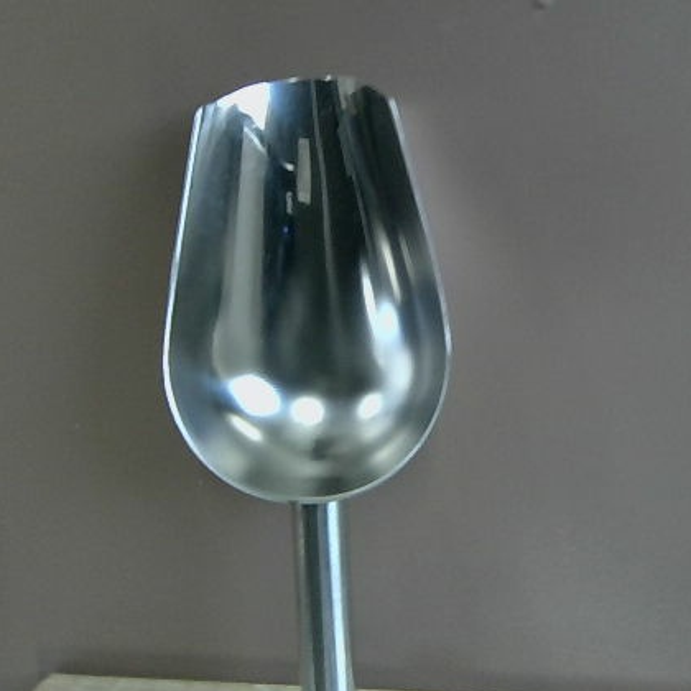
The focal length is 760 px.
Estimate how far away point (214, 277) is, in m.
0.280
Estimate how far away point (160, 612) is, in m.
0.327
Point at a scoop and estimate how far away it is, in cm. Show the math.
Pixel: (306, 352)
Opposite edges: (164, 371), (441, 398)
Size in pixels = sqrt((441 - 164)^2 + (398 - 371)^2) = 278 px
Physical size ≈ 10.4 cm
Depth = focal length * physical size / size in pixels = 760 * 10.4 / 278 = 28.4 cm
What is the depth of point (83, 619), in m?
0.331
